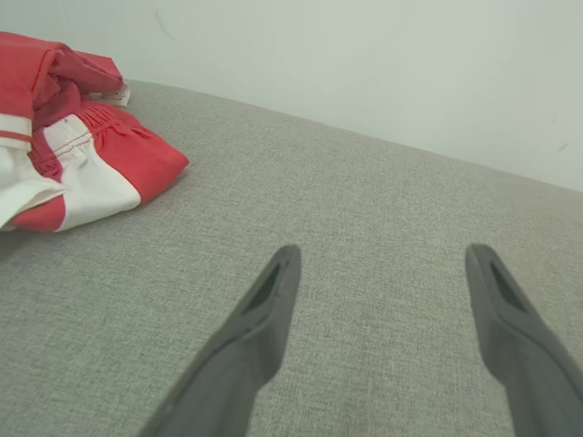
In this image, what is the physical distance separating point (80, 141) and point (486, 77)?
18.88 inches

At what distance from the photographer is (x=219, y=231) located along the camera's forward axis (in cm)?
26.7

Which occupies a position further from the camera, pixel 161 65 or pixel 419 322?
pixel 161 65

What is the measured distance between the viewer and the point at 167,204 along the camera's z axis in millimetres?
286

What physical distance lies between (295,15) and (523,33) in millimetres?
295

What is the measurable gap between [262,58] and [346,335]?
481 millimetres

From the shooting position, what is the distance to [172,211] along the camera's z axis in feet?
0.921

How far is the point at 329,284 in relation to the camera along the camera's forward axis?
23.6 cm

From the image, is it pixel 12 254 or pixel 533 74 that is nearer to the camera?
pixel 12 254

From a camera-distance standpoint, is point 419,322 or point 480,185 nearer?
point 419,322

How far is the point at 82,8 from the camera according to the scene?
24.48 inches

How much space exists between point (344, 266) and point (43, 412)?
6.16 inches

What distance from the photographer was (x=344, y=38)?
55.3 centimetres

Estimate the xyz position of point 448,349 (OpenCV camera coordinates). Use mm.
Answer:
(83, 71, 205)

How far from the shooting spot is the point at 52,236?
0.255m

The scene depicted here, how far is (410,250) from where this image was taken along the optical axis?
0.266m

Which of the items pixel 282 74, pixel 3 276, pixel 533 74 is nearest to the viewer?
pixel 3 276

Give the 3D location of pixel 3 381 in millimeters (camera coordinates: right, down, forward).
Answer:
(-119, 69, 189)

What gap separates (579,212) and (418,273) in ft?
0.741

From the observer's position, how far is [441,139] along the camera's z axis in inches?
22.90

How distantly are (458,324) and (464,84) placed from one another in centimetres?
42.7

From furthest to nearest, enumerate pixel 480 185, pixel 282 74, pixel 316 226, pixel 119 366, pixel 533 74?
1. pixel 282 74
2. pixel 533 74
3. pixel 480 185
4. pixel 316 226
5. pixel 119 366

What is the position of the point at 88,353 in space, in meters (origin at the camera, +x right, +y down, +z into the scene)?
(-0.090, 0.061, 0.199)
